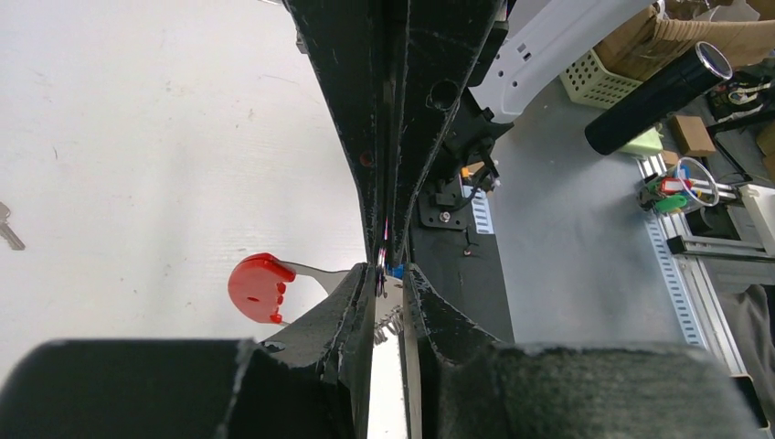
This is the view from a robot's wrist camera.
Prompt: Using the silver key as the baseline, is the black cylinder closer to the camera or farther from it?
Response: farther

Prompt: Which horizontal direction in the frame leads the silver key to the black cylinder?
Response: right

Prompt: Looking at this image, is the black cylinder too wide for a gripper whose fingers open to 3.5 cm?
Response: yes

Prompt: To get the silver key to the black cylinder, which way does it have to go in the frame: down or up?
Response: up

